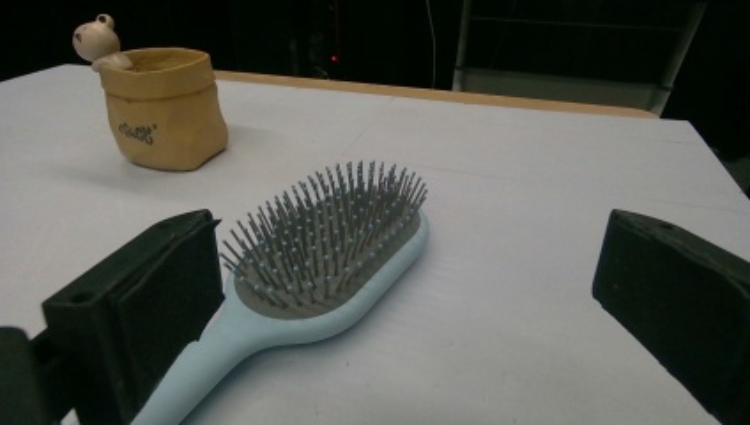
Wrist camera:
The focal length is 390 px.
Can you estimate how wide the small tan cup at [167, 126] actually is in centimeters?
=> 8.0 cm
The small tan cup at [167, 126] or the brush at [313, 289]: which one is farther away from the camera?
=> the small tan cup
